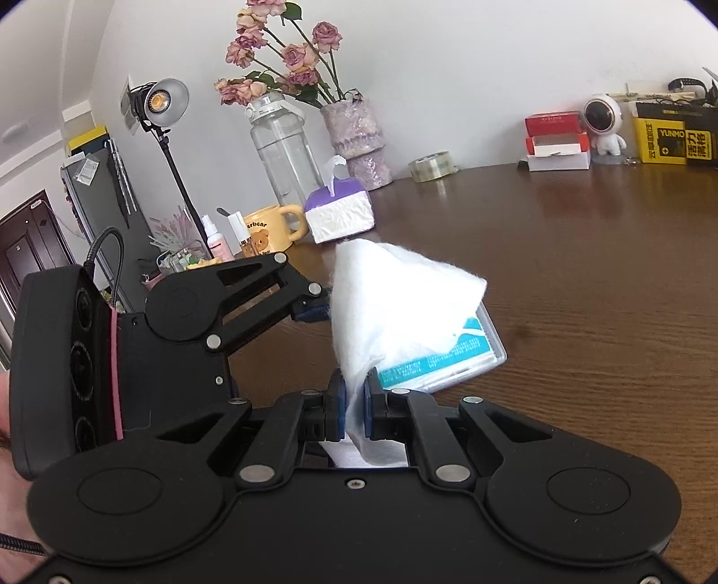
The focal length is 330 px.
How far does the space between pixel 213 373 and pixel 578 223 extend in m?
0.36

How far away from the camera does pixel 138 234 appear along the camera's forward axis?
7.144ft

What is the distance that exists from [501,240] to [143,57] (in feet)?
6.06

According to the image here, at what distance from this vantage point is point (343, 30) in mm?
625

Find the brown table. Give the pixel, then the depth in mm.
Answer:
(584, 270), 228 mm

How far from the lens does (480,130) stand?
61.2 centimetres

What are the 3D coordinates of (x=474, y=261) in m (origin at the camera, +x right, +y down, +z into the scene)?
(0.116, -0.033, 0.306)

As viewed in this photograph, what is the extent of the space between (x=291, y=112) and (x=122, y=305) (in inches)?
99.71

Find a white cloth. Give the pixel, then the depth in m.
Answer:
(395, 306), 0.143 m

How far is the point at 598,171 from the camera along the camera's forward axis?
40.8 cm

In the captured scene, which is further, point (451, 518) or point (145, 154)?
point (145, 154)

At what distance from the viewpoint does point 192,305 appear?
0.16 meters

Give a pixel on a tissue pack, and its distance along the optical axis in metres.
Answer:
(339, 216), 0.479 metres

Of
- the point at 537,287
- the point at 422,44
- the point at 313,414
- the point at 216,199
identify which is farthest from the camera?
the point at 216,199

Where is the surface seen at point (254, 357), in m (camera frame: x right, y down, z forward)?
(-0.093, 0.058, 0.303)

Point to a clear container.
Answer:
(489, 346)

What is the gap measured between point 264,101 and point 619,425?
0.68m

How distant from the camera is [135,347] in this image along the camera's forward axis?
0.447 feet

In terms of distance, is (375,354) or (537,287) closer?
(375,354)

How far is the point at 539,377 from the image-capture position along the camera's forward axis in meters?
0.17

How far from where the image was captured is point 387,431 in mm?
94
